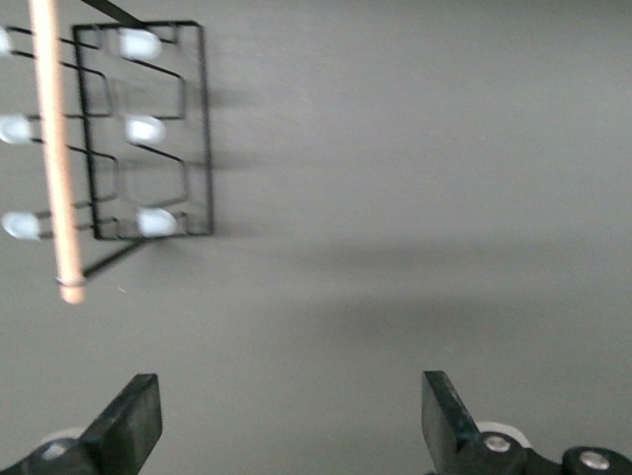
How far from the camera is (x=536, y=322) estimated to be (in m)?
0.535

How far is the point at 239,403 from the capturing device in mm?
555

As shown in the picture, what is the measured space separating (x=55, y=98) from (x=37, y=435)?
456mm

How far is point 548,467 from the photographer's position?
103 millimetres

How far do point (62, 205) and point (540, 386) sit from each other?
0.552m

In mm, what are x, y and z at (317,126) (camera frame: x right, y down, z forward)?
(2, -120, 489)

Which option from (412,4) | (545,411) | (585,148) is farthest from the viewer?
(545,411)

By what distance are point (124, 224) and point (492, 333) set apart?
17.60 inches

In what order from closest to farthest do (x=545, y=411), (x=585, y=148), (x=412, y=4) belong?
1. (x=412, y=4)
2. (x=585, y=148)
3. (x=545, y=411)

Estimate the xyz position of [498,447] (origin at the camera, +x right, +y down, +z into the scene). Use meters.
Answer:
(0.042, 0.048, 0.103)

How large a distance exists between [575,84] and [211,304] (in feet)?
1.550

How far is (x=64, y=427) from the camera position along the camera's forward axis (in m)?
0.561

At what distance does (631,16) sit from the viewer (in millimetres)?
466

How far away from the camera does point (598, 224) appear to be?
51.1cm

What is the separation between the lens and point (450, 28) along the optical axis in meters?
0.469

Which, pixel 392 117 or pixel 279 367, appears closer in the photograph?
pixel 392 117

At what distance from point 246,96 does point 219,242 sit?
163 millimetres

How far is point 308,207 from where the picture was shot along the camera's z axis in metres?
0.507

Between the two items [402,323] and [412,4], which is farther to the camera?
[402,323]

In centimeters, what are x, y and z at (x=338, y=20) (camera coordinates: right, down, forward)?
(2.4, -22.7, 46.7)

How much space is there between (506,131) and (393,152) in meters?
0.126

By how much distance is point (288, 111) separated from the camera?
486 millimetres
